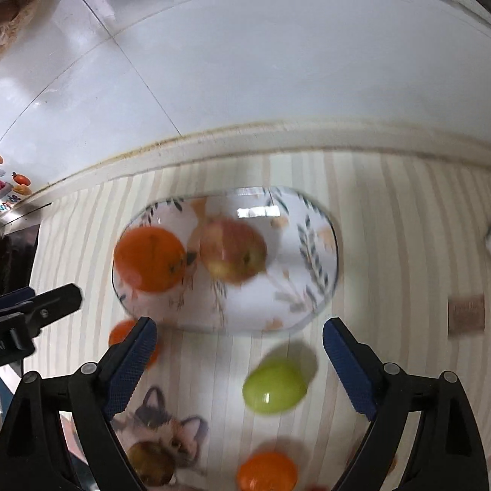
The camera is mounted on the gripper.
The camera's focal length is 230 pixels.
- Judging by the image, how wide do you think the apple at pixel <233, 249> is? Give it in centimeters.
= 6.4
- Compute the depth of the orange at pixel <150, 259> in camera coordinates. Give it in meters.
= 0.220
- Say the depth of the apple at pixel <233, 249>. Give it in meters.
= 0.205
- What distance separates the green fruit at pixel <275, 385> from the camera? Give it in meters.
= 0.183
